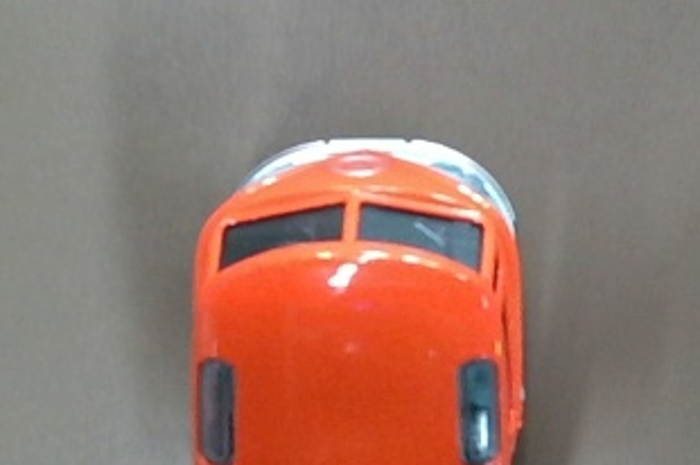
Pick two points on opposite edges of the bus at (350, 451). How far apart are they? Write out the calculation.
True span: about 4.3 cm
Endpoints: (195, 451), (513, 451)
Span in the image = 513 - 195 = 318 px
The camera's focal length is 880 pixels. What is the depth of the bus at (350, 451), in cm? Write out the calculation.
Distance from the camera = focal length * true span / span in the image = 880 * 4.3 / 318 = 11.9 cm
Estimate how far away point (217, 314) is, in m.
0.112
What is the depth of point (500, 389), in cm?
11.7
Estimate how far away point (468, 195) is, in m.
0.124
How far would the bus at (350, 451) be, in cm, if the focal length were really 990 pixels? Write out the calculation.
Distance from the camera = focal length * true span / span in the image = 990 * 4.3 / 318 = 13.4 cm
